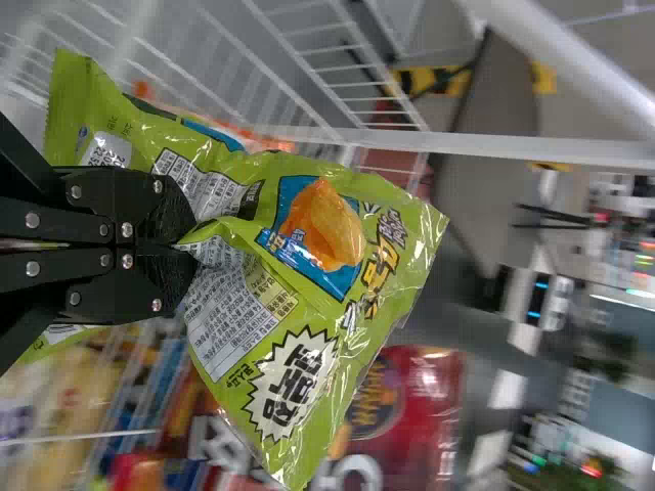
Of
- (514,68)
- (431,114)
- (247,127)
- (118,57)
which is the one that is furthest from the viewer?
(431,114)

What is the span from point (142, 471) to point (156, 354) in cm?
12.8

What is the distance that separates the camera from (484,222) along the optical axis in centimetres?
148.9

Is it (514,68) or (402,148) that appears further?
(514,68)

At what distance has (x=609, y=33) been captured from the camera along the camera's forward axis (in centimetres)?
148.3

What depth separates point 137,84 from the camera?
1.756 feet

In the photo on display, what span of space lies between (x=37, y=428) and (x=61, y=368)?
5.3cm

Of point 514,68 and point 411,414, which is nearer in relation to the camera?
point 411,414

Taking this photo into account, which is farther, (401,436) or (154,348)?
(154,348)

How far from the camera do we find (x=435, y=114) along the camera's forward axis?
191.0cm

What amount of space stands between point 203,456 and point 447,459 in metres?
0.194

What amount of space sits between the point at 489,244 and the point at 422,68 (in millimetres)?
935

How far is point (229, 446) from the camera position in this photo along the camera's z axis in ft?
1.034

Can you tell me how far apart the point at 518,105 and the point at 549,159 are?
133.6 centimetres

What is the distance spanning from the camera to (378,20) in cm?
187.8

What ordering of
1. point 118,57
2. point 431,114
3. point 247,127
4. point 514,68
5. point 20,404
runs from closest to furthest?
point 118,57
point 20,404
point 247,127
point 514,68
point 431,114

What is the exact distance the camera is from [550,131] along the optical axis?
1884mm

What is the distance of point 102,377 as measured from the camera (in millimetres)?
390

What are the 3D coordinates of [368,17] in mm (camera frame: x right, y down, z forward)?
(170, -1042, 1847)

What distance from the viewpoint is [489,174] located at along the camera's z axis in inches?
56.66

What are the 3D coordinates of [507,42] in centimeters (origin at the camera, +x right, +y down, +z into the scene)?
(56.3, -64.9, 128.7)

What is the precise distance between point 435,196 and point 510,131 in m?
0.589

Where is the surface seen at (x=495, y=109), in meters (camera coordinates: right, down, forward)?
(0.545, -0.445, 1.336)
